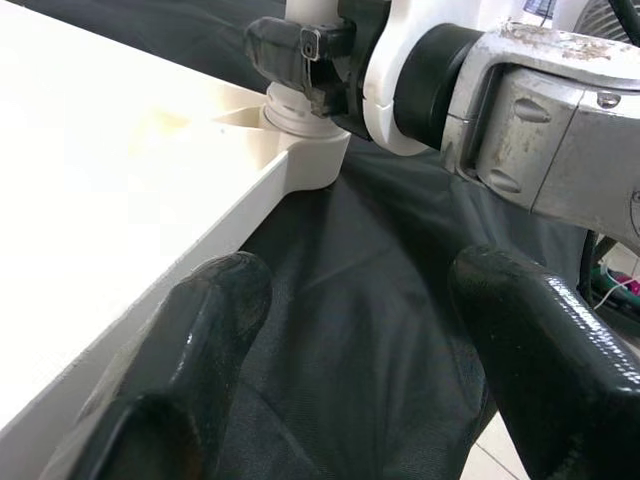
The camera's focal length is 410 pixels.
1. Check: the spot at 347,211 nearer than 18 inches to camera? Write 1 for yes and 0 for no.
1
2. What is the direct line distance between the spot at 80,363 and the spot at 431,71? Use inches. A rough figure will do.
It's about 5 inches.
3. Is the spot at 337,71 more than 12 inches from where the picture was taken? Write 1 for yes and 0 for no.
0
4. Ranking the spot at 254,423 and the spot at 431,71 by distance from the camera, which comes out farther?
the spot at 254,423
